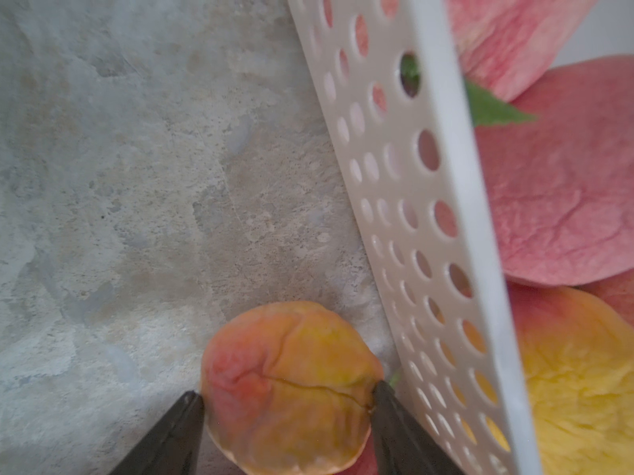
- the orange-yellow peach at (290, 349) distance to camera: 8.7 centimetres
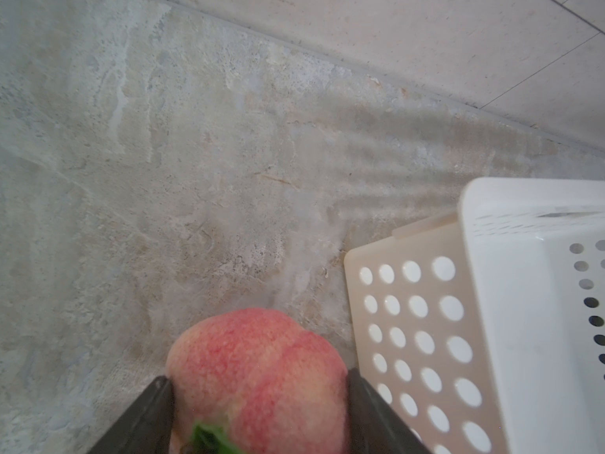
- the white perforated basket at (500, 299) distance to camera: 22.4 centimetres
